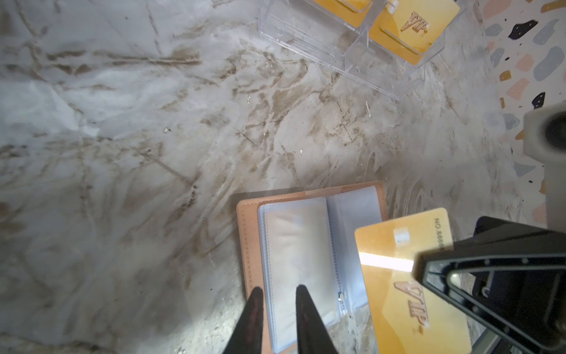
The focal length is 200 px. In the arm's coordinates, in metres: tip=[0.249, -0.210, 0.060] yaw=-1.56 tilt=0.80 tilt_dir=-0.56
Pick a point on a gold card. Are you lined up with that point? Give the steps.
Gold card: pixel (398, 245)
Where the gripper would land if lowered vertically: (248, 276)
Gap right in the picture ≈ 0.070 m
Gap up in the picture ≈ 0.019 m
Picture right, in the arm's axes = (cos(yaw), sin(yaw)) = (cos(-1.56), sin(-1.56)) = (0.011, -1.000)
Picture up, in the arm's axes = (-sin(yaw), cos(yaw)) = (1.000, 0.011)
Move = gap right × picture right + gap up × picture up = 0.070 × (0.011, -1.000) + 0.019 × (1.000, 0.011) = (0.020, -0.070) m
Goal = tip + move = (0.249, -0.210) + (0.020, -0.070) = (0.269, -0.280) m
Length of the move = √(0.020² + (-0.070)²) = 0.073 m
Lined up (within 0.02 m)? 0.073 ≥ 0.02, so no
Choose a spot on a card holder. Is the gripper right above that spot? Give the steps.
Card holder: pixel (248, 245)
Where the gripper would land if lowered vertically: (248, 276)
Gap right in the picture ≈ -0.001 m
Gap up in the picture ≈ 0.019 m
Picture right, in the arm's axes = (cos(yaw), sin(yaw)) = (cos(-1.56), sin(-1.56)) = (0.011, -1.000)
Picture up, in the arm's axes = (-sin(yaw), cos(yaw)) = (1.000, 0.011)
Move = gap right × picture right + gap up × picture up = -0.001 × (0.011, -1.000) + 0.019 × (1.000, 0.011) = (0.019, 0.001) m
Goal = tip + move = (0.249, -0.210) + (0.019, 0.001) = (0.268, -0.209) m
Length of the move = √(0.019² + 0.001²) = 0.019 m
Lined up (within 0.02 m)? 0.019 < 0.02, so yes
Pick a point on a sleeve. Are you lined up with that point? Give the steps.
Sleeve: pixel (294, 245)
Where the gripper would land if lowered vertically: (248, 276)
Gap right in the picture ≈ 0.034 m
Gap up in the picture ≈ 0.017 m
Picture right, in the arm's axes = (cos(yaw), sin(yaw)) = (cos(-1.56), sin(-1.56)) = (0.011, -1.000)
Picture up, in the arm's axes = (-sin(yaw), cos(yaw)) = (1.000, 0.011)
Move = gap right × picture right + gap up × picture up = 0.034 × (0.011, -1.000) + 0.017 × (1.000, 0.011) = (0.017, -0.034) m
Goal = tip + move = (0.249, -0.210) + (0.017, -0.034) = (0.266, -0.244) m
Length of the move = √(0.017² + (-0.034)²) = 0.038 m
Lined up (within 0.02 m)? 0.038 ≥ 0.02, so no
